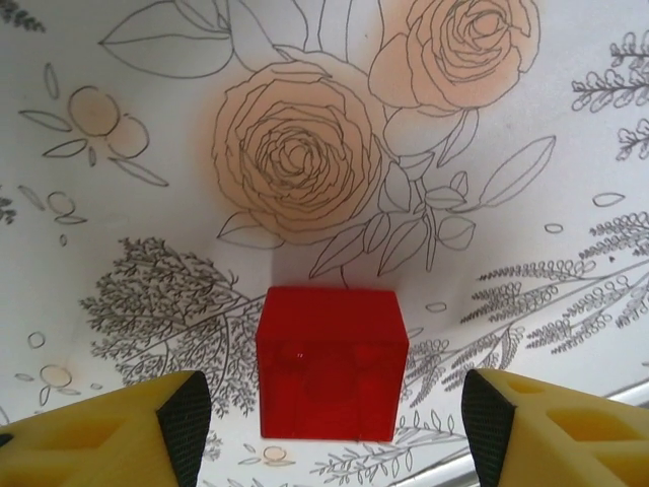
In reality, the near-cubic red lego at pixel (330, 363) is 3.1 centimetres wide.
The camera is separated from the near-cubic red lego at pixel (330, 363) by 8.4 centimetres.
